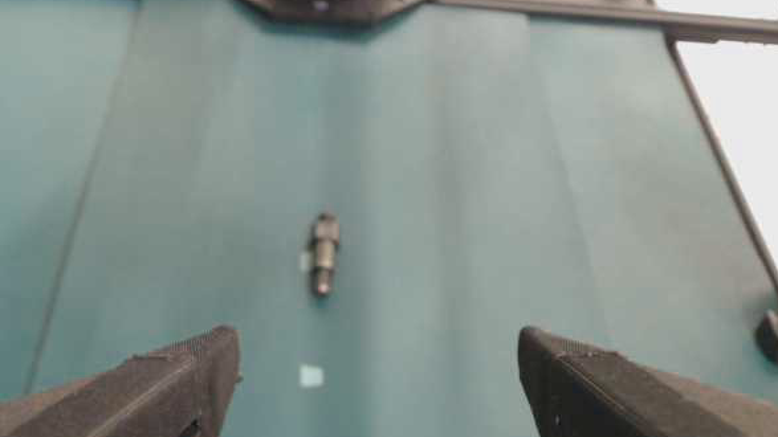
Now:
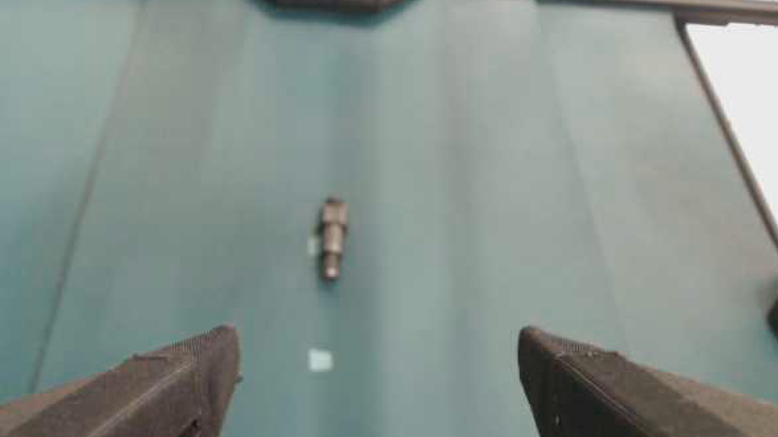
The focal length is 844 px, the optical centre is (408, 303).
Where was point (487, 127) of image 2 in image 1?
[478, 142]
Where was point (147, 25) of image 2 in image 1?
[141, 37]
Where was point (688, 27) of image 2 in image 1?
[678, 44]
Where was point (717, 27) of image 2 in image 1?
[707, 44]
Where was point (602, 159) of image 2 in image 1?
[592, 175]
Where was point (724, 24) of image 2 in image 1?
[713, 41]
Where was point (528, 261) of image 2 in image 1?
[518, 277]
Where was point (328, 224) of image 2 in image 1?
[320, 240]
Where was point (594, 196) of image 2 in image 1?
[584, 212]
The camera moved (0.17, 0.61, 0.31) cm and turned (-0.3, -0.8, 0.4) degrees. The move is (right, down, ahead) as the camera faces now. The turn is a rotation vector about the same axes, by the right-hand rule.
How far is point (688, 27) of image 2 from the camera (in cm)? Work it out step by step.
In image 1: (678, 44)
Lens distortion: small
Without the rotation = (678, 44) rotated by (0.3, 0.8, -0.4) degrees = (690, 36)
Parallax in y = 36 - 27 = 9 px, too small to triangulate
Depth by eye ≈ 73.1 cm
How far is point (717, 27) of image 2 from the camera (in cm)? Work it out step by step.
In image 1: (707, 44)
Lens distortion: small
Without the rotation = (707, 44) rotated by (0.3, 0.8, -0.4) degrees = (719, 36)
Parallax in y = 36 - 27 = 9 px, too small to triangulate
Depth by eye ≈ 73.6 cm
